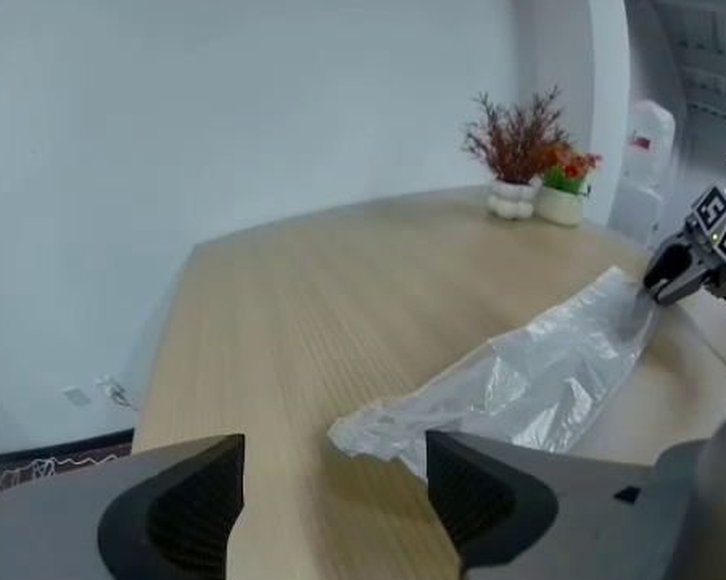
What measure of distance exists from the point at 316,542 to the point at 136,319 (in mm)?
818

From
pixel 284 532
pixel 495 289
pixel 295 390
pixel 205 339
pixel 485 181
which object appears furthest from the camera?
pixel 485 181

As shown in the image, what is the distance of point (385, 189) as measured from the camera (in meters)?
0.74

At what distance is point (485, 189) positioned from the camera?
2.645ft

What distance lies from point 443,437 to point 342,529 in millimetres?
102

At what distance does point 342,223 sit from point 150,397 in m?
0.49

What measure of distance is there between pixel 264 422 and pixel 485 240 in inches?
17.81

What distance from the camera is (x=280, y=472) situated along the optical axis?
0.441 ft

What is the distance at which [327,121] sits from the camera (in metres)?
0.59

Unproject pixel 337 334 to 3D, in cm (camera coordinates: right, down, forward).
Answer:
(-2.7, 4.7, 25.2)

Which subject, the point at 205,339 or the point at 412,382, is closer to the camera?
the point at 412,382

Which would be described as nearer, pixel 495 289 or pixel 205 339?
pixel 205 339

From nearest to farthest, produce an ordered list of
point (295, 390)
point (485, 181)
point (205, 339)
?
point (295, 390), point (205, 339), point (485, 181)

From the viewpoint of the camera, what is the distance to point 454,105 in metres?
0.70

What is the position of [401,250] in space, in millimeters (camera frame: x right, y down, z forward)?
(66, -67, 414)

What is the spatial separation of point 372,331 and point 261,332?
0.13 meters

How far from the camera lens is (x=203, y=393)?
189mm

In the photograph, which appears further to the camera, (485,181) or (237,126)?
(485,181)

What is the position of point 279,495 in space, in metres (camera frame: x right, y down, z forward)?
(-0.053, 0.135, 0.121)

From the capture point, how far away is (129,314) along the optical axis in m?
0.55

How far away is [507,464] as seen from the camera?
0.170 ft

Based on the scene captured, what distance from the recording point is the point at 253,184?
58.4 centimetres

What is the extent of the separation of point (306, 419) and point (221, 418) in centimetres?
7.7
